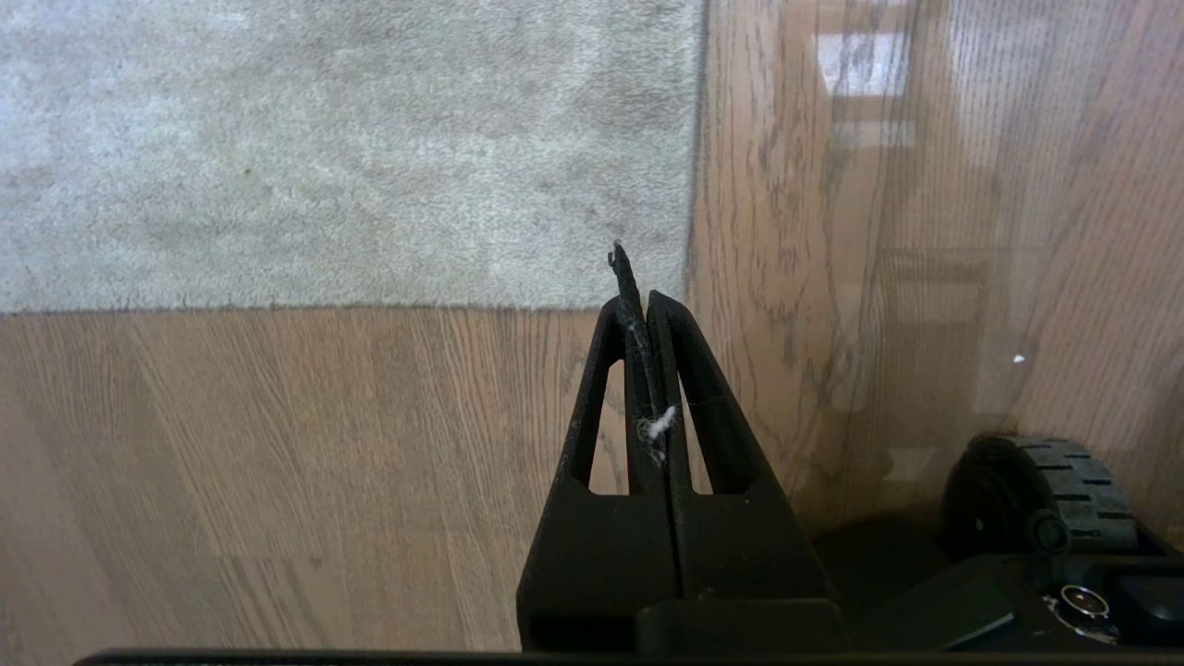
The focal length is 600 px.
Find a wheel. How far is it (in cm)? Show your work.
Pixel: (1033, 500)
Edge pixels: (942, 498), (1119, 490)
Span in pixels = sqrt((1119 - 942)^2 + (498 - 490)^2) = 177 px
Actual span: about 13.8 cm
Depth = focal length * actual span / span in pixels = 600 * 13.8 / 177 = 46.8 cm
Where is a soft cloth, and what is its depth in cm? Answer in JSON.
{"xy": [273, 151], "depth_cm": 44.6}
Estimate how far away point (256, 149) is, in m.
0.45
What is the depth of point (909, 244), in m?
0.47
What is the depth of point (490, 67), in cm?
41.4
